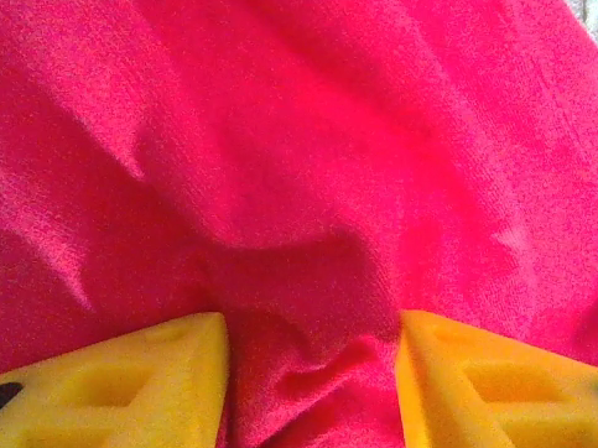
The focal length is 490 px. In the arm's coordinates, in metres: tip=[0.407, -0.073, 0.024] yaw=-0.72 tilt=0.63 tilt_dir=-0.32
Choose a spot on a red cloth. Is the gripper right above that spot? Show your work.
Red cloth: pixel (292, 95)
Spot straight below the gripper: (307, 338)
Gap right in the image ≈ 0.004 m
Gap up in the image ≈ 0.046 m
Image right, in the arm's axes = (cos(yaw), sin(yaw)) = (cos(-0.72), sin(-0.72)) = (0.752, -0.659)
Image up, in the arm's axes = (-sin(yaw), cos(yaw)) = (0.659, 0.752)
Move = gap right × image right + gap up × image up = 0.004 × (0.752, -0.659) + 0.046 × (0.659, 0.752) = (0.033, 0.032) m
New position = tip + move = (0.407, -0.073) + (0.033, 0.032) = (0.440, -0.041) m
Distance to move = √(0.033² + 0.032²) = 0.046 m
Lined up (within 0.02 m)? 0.046 ≥ 0.02, so no
